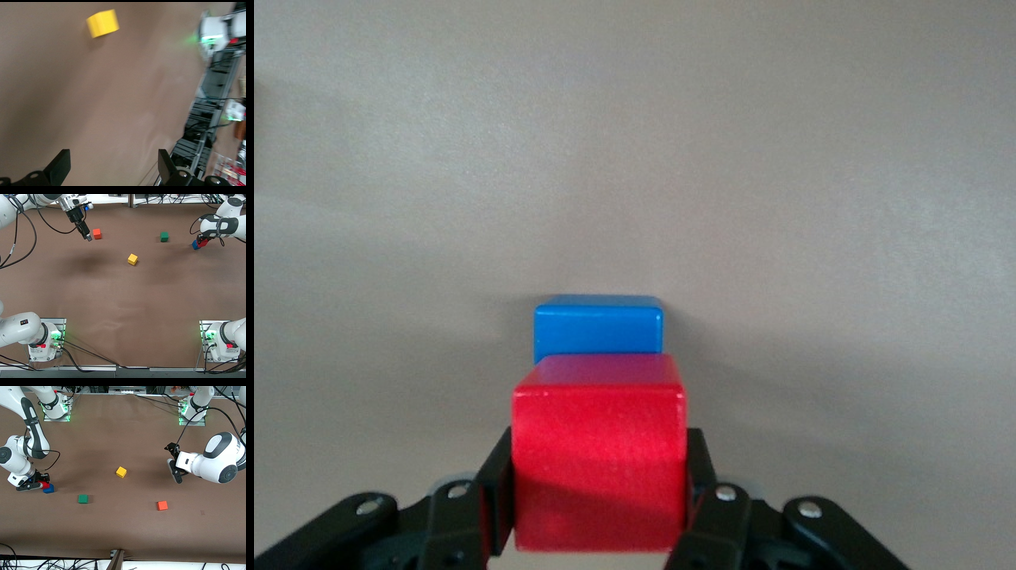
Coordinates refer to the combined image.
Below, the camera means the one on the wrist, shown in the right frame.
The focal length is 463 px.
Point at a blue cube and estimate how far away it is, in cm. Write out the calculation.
Location: (598, 327)
Opposite edges: (534, 331), (664, 319)
Apparent size = sqrt((664 - 534)^2 + (331 - 319)^2) = 131 px
Physical size ≈ 5.1 cm
Distance from the camera = focal length * physical size / apparent size = 463 * 5.1 / 131 = 18.0 cm
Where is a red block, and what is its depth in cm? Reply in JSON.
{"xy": [598, 453], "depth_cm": 13.4}
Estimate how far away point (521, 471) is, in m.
0.132
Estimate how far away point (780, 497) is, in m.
0.230
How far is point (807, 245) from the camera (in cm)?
22.0
